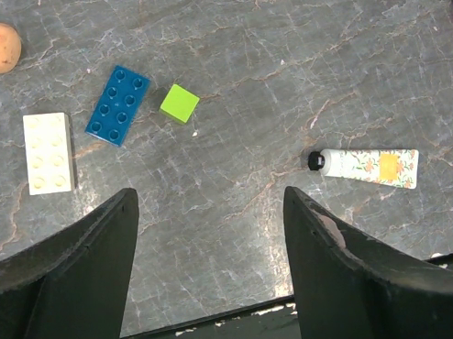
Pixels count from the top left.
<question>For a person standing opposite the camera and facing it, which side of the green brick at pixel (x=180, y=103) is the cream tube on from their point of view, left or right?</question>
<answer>left</answer>
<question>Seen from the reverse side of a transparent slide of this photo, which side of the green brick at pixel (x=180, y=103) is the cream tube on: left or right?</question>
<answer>left</answer>
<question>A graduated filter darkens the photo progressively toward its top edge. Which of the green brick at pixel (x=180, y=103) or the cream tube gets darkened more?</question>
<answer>the green brick</answer>
